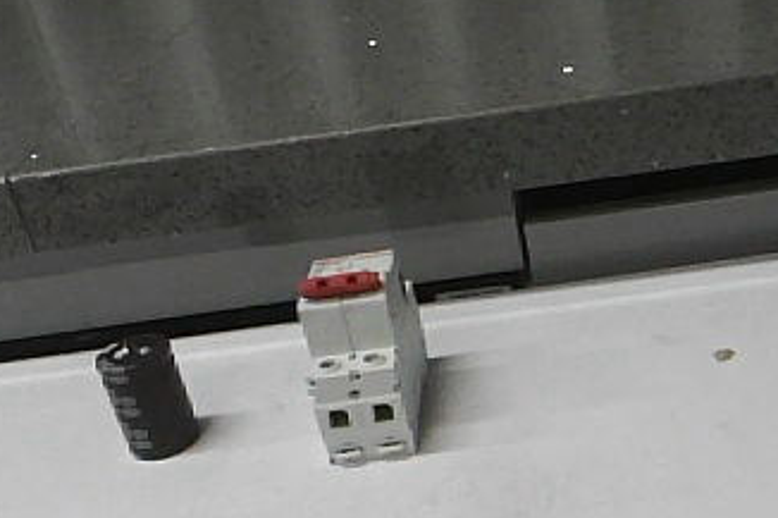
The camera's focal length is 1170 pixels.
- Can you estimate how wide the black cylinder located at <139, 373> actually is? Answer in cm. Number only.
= 2.8
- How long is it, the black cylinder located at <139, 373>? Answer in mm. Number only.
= 52
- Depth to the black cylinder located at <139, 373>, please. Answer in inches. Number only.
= 18.9
